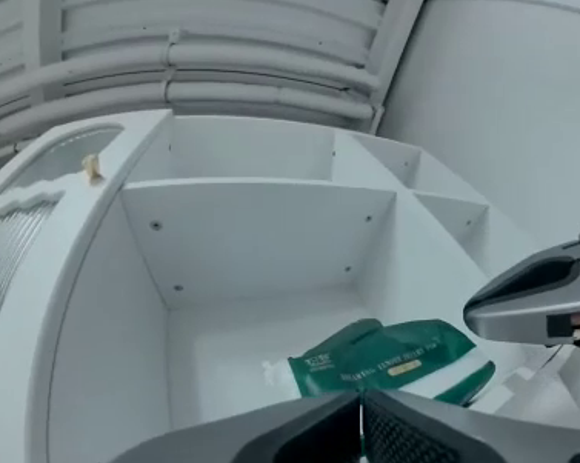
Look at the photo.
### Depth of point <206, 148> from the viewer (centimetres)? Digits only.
55.0

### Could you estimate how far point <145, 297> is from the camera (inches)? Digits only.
12.3

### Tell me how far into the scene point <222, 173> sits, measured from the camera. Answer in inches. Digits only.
23.3

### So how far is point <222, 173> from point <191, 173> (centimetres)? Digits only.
7.2

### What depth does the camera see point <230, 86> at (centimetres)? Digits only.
98.5

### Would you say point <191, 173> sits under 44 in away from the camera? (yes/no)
yes

